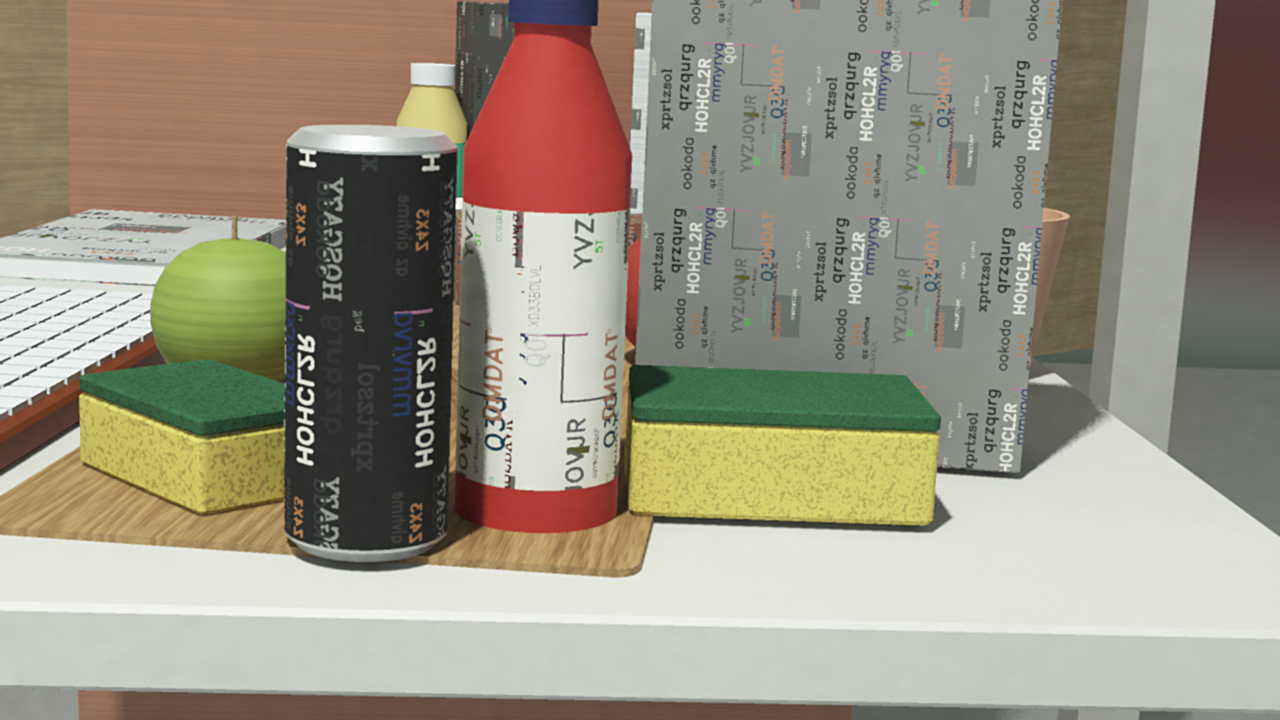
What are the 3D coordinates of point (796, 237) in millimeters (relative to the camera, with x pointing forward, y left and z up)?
(713, -62, 48)

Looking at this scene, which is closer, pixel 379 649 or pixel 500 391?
pixel 379 649

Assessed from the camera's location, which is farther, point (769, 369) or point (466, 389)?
point (769, 369)

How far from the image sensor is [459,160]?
1.234 metres

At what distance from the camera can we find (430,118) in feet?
3.996

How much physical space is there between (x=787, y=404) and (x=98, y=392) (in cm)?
24.8

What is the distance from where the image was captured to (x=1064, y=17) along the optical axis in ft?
18.053

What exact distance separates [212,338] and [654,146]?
8.16 inches

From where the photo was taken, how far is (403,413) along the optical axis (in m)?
0.564

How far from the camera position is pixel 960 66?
2.274 ft

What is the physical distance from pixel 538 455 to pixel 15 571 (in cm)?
16.9

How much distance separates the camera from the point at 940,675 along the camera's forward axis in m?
0.552

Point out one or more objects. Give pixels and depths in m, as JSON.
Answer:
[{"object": "sponge", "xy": [187, 433], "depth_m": 0.614}, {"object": "can", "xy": [368, 339], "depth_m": 0.555}]

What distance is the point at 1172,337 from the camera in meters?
2.073

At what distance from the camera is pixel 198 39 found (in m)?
1.375

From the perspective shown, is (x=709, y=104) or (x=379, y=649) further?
(x=709, y=104)

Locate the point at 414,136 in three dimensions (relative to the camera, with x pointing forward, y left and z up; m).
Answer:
(0.555, 0.069, 0.068)

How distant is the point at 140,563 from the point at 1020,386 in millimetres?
343
